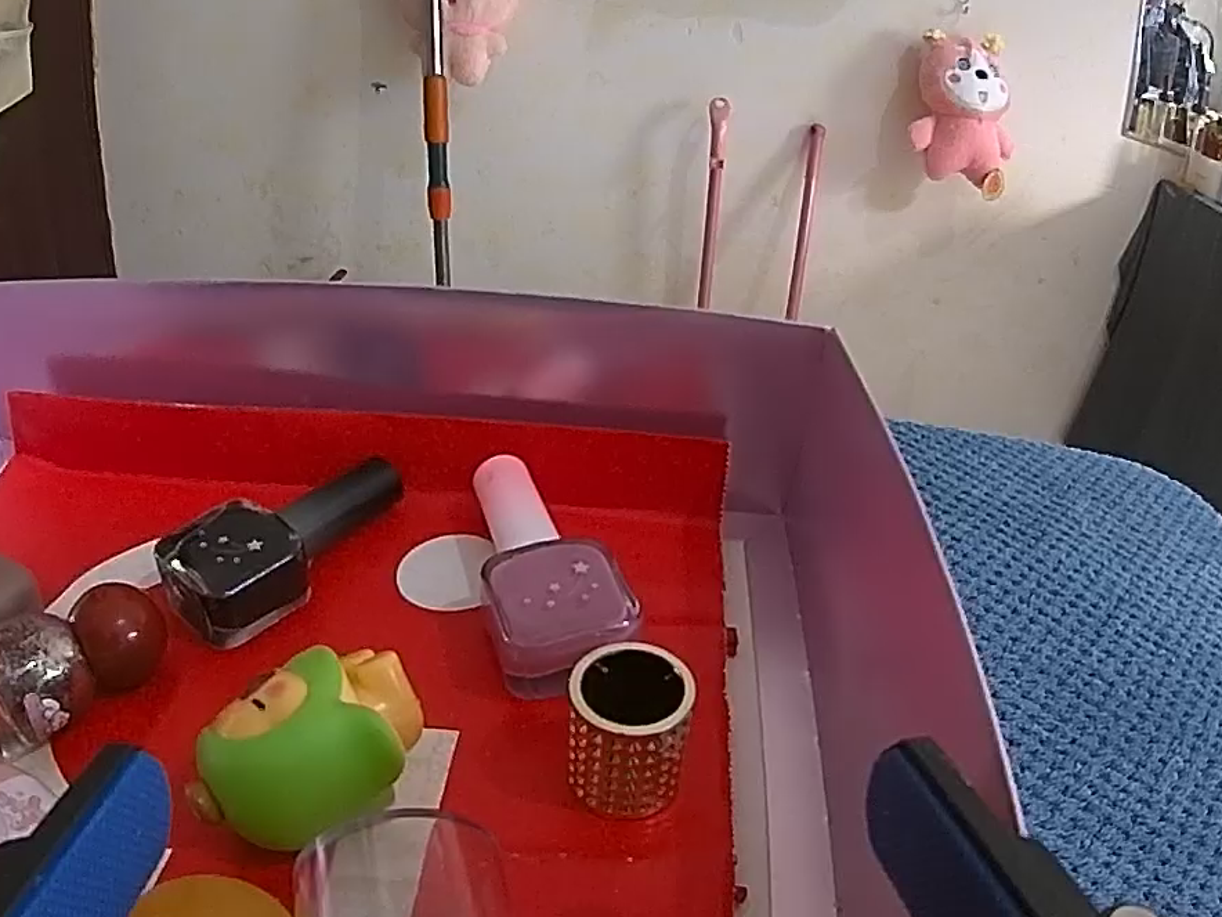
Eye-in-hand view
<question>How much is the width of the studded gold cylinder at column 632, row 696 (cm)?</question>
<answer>2.3 centimeters</answer>
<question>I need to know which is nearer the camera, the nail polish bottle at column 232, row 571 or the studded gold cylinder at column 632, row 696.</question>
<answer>the studded gold cylinder</answer>
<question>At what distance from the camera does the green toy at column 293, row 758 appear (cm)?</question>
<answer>14.9 centimeters</answer>
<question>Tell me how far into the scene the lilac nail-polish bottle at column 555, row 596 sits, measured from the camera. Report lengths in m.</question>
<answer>0.204 meters</answer>
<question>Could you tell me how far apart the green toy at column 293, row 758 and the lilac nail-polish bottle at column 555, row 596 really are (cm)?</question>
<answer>7.9 centimeters</answer>
